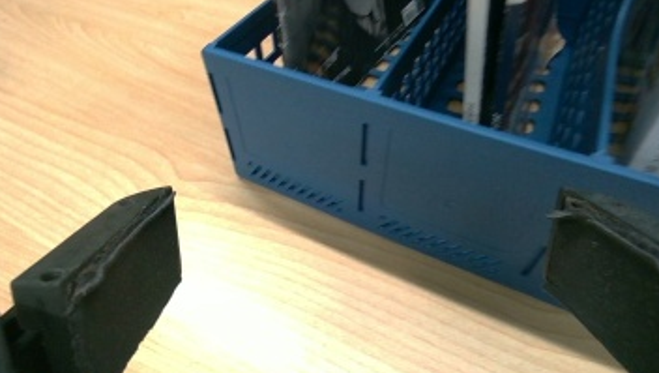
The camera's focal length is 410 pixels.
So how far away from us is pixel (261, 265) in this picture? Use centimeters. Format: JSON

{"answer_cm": 21.4}

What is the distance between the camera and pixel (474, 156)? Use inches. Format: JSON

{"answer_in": 6.0}

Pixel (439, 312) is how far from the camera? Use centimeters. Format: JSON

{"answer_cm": 19.5}

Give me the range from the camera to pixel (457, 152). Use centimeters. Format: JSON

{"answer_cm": 15.4}

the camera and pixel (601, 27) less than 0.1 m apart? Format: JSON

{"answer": false}

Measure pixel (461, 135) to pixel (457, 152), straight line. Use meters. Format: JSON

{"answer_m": 0.009}

